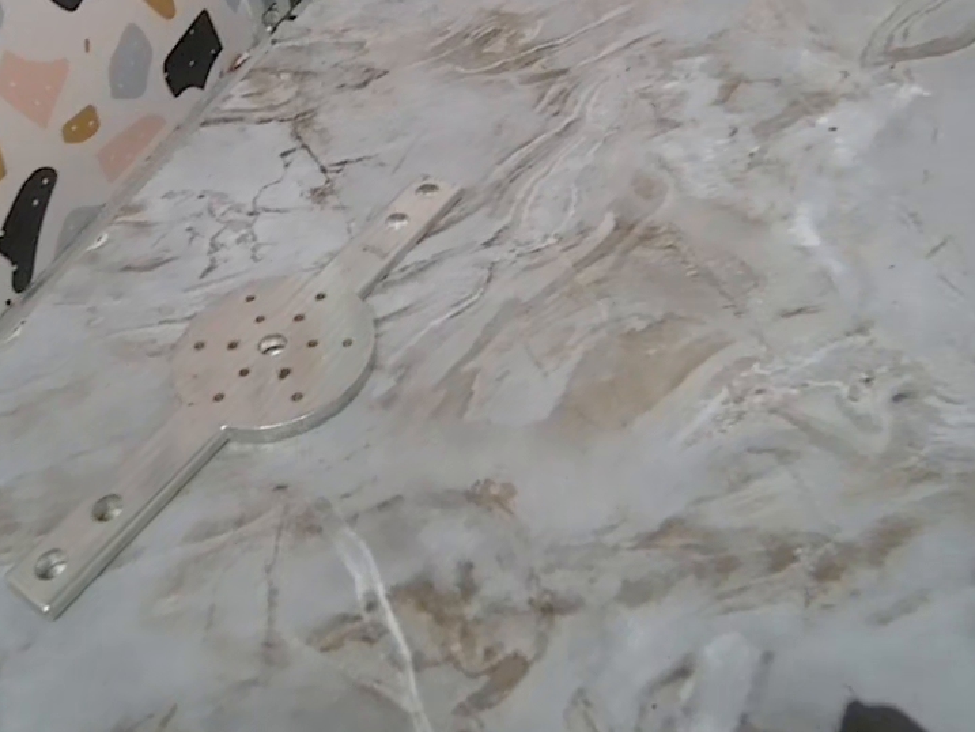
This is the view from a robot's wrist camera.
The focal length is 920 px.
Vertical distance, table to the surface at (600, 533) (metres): 0.000
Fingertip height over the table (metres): 0.108
